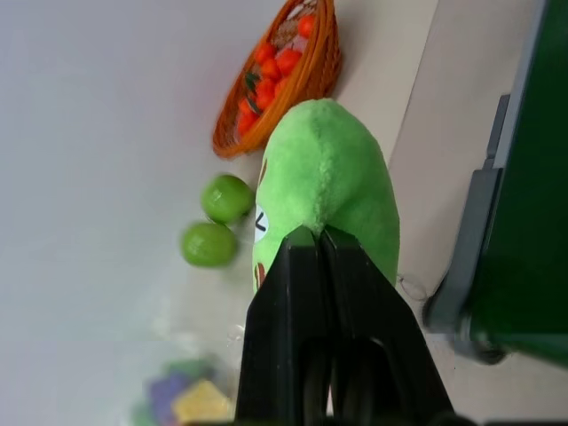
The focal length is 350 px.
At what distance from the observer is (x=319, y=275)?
2.83 inches

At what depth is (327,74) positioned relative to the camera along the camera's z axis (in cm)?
40.1

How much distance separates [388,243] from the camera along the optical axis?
114 mm

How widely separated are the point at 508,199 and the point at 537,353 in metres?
0.071

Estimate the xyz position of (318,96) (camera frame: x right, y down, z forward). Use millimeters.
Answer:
(38, -134, 400)

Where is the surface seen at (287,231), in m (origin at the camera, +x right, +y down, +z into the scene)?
(0.001, 0.005, 0.107)

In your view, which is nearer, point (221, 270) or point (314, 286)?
point (314, 286)

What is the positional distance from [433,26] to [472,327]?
11.79 inches

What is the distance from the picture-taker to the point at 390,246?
115 millimetres

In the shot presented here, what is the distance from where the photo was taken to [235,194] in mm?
484

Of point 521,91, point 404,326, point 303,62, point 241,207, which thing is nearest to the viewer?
point 404,326

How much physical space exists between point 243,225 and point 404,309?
0.448 meters

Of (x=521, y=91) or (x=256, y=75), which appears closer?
(x=521, y=91)

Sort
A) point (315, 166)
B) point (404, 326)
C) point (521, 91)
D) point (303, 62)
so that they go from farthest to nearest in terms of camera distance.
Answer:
point (303, 62), point (521, 91), point (315, 166), point (404, 326)

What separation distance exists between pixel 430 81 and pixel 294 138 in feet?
0.846

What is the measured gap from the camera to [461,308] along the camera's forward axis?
0.166 m

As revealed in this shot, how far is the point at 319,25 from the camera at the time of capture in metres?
0.378

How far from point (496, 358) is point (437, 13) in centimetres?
31.5

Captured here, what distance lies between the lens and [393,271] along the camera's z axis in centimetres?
11.6

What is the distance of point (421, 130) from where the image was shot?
0.302 m

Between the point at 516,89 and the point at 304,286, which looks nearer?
the point at 304,286

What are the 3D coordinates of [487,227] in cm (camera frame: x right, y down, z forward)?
(10.1, 0.7, 17.3)

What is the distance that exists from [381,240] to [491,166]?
0.134 metres
